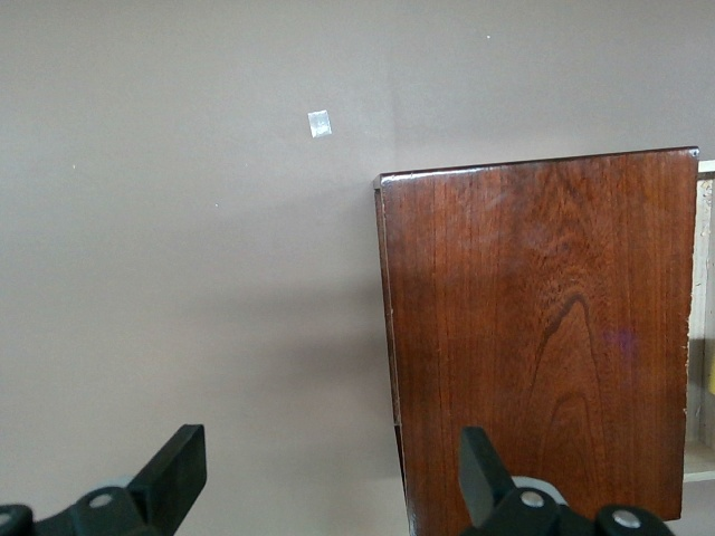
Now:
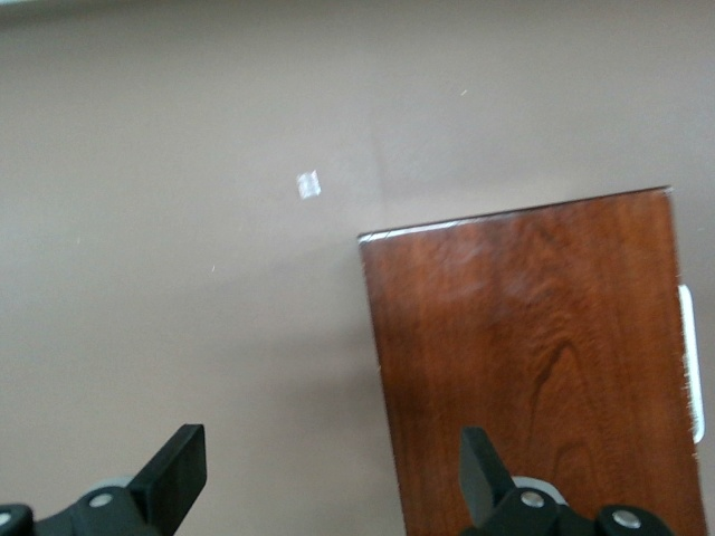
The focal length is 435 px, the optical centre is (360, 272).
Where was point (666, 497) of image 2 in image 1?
[651, 447]
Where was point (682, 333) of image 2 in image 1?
[690, 294]
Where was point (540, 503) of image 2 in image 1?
on the gripper
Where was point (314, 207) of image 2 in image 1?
[325, 147]
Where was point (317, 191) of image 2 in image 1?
[329, 130]
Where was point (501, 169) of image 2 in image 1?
[519, 121]
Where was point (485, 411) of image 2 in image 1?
[492, 358]
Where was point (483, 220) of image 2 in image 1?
[508, 168]
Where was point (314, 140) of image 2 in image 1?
[329, 75]
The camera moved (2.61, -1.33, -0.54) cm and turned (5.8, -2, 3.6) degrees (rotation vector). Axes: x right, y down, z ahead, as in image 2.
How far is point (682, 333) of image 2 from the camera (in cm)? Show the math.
In image 1: (690, 294)
Lens distortion: small
Corrected for the turn = (690, 294) rotated by (-5.8, 2, -3.6) degrees = (720, 318)
Shift in x = 720 - 682 = 38 px
Pixels from centre = 720 - 360 = 360 px
Depth = (focal length · move right - pixels from centre · move ahead) / shift = (435 · 2.61 - 360 · (-0.54)) / 38 = (1135.35 - (-194.4)) / 38 = 1329.75 / 38 = 35.0 cm
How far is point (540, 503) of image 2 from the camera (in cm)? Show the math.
In image 1: it moves with the camera, so can't triangulate
Depth by eye ≈ 10.1 cm
